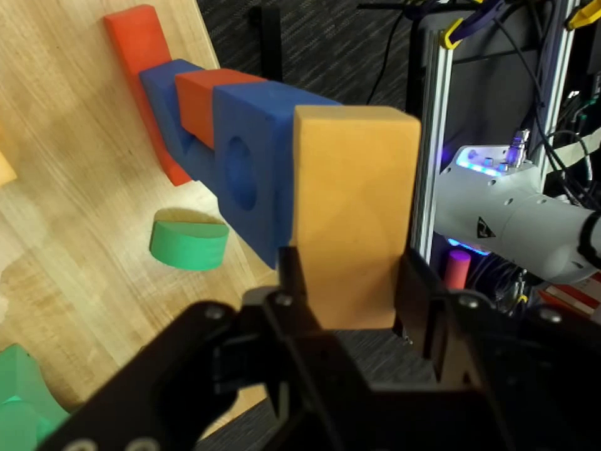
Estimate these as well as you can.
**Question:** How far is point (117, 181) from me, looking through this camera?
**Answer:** 43cm

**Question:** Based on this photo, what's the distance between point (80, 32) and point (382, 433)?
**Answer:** 40cm

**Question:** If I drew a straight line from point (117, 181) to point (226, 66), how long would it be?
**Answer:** 109cm

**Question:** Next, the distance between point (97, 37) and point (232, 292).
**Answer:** 31cm

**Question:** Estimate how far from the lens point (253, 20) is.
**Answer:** 141cm

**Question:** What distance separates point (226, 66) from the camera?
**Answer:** 142cm

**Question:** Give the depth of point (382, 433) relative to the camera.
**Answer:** 7cm

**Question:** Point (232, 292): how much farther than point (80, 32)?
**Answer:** 19cm

